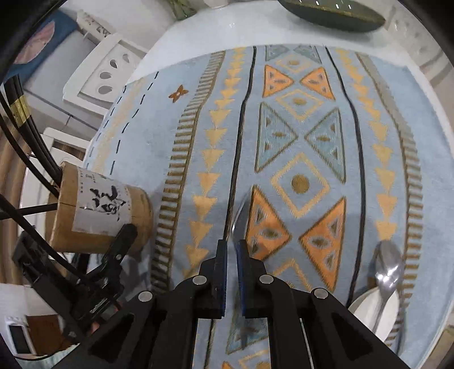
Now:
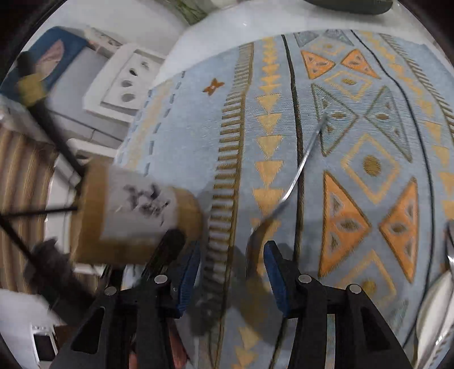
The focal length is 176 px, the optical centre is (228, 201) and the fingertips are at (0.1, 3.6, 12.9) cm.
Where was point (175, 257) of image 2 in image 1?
[128, 248]
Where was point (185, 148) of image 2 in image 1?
[145, 151]
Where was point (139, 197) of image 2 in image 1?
[101, 197]
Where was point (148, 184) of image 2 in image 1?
[109, 185]
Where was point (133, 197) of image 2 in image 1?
[96, 198]
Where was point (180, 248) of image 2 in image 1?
[132, 241]
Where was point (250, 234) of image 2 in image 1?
[188, 233]
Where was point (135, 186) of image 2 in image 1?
[98, 190]
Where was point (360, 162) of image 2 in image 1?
[290, 180]
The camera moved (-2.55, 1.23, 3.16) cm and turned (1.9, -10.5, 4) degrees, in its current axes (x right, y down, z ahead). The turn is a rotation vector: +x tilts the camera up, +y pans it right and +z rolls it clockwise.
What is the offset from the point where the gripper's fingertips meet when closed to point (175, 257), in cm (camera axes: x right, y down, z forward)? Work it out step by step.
Same point in image 1: (128, 248)
Lens distortion: too large to triangulate
Depth ≈ 12.9 cm
Right of the camera ≈ -4.2 cm
Down from the camera ≈ 4.5 cm
Offset = (right, down, depth) - fingertips = (-4.2, 4.5, 12.9) - (0.1, 3.6, 12.9) = (-4.3, 0.9, 0.0) cm
Would the fingertips close on that exact spot? maybe
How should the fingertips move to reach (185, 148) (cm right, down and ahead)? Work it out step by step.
Same point in image 1: (145, 151)
Lens distortion: too large to triangulate
Depth ≈ 21.7 cm
Right of the camera ≈ -5.6 cm
Down from the camera ≈ -6.8 cm
Offset = (right, down, depth) - fingertips = (-5.6, -6.8, 21.7) - (0.1, 3.6, 12.9) = (-5.7, -10.4, 8.8) cm
Would the fingertips close on that exact spot? no
